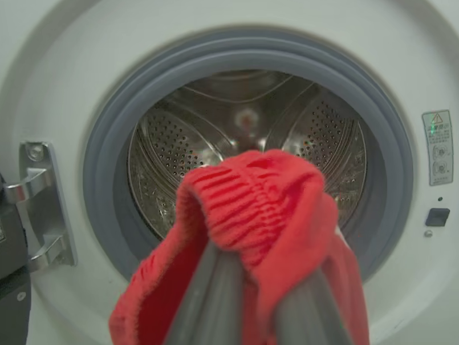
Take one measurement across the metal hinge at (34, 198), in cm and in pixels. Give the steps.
Physical size ≈ 12.2 cm
Opposite edges: (22, 143), (49, 265)
Size in the image = √((49 - 22)² + (265 - 143)²) = 125 px
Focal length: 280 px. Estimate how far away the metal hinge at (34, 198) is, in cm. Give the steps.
Depth = focal length × physical size / size in the image = 280 × 12.2 / 125 = 27.3 cm
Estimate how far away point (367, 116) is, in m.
0.26
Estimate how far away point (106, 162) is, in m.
0.27
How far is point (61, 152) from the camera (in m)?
0.26
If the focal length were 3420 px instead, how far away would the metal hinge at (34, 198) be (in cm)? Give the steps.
Depth = focal length × physical size / size in the image = 3420 × 12.2 / 125 = 333.8 cm
